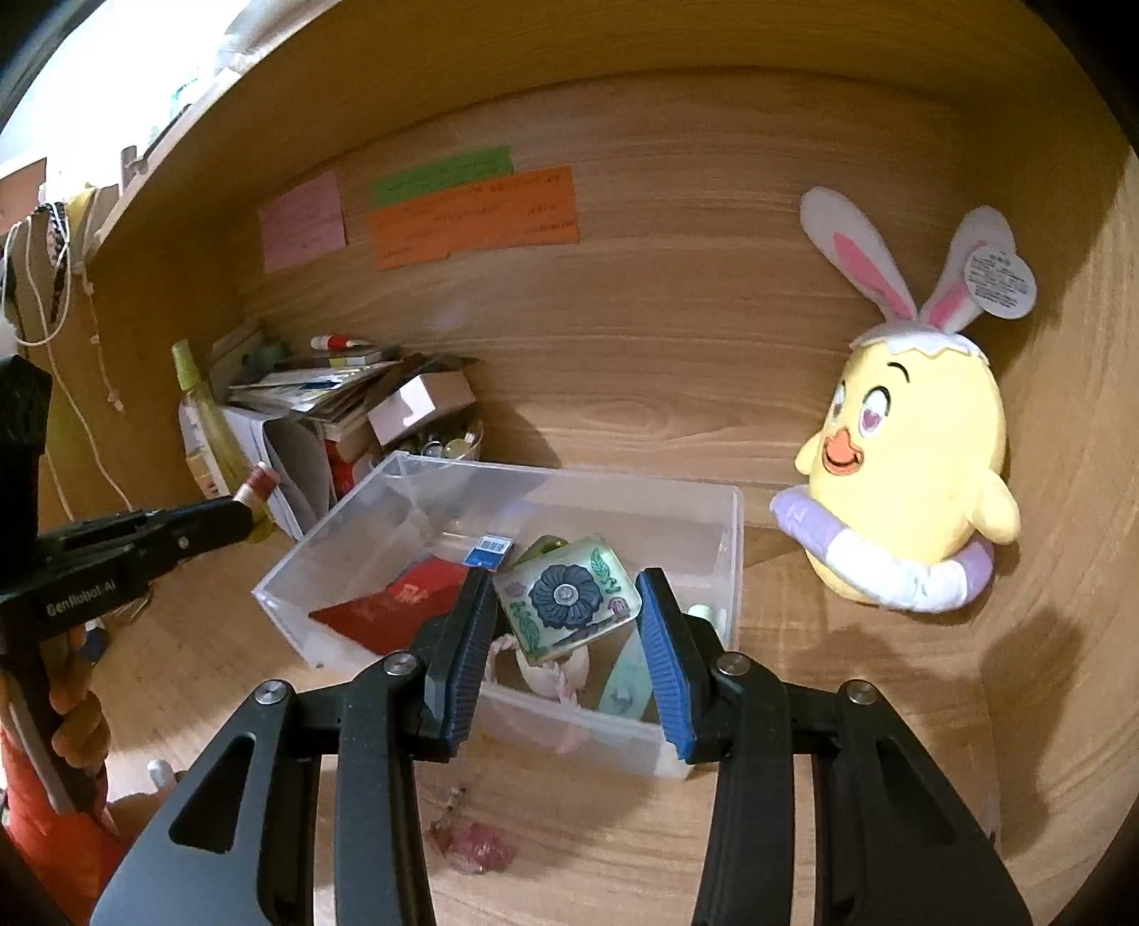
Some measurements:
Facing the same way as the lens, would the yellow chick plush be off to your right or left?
right
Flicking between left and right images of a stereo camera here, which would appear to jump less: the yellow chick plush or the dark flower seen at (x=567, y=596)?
the yellow chick plush
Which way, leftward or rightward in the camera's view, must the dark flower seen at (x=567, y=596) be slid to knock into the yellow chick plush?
rightward
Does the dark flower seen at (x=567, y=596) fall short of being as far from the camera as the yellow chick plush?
yes
